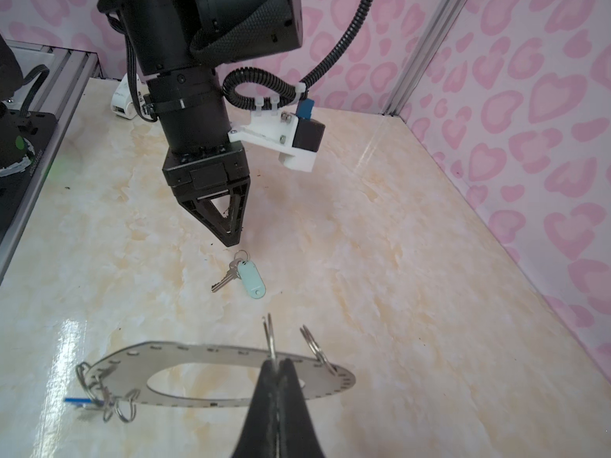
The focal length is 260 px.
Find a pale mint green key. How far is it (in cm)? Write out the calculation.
Location: (253, 283)
Edges: (242, 261), (259, 298)
Apparent size = sqrt((259 - 242)**2 + (298 - 261)**2) = 41 px
Real size ~ 4.7 cm
Distance = focal length * real size / apparent size = 260 * 4.7 / 41 = 29.8 cm
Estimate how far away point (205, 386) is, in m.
0.243
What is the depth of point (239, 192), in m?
0.241
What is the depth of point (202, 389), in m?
0.241
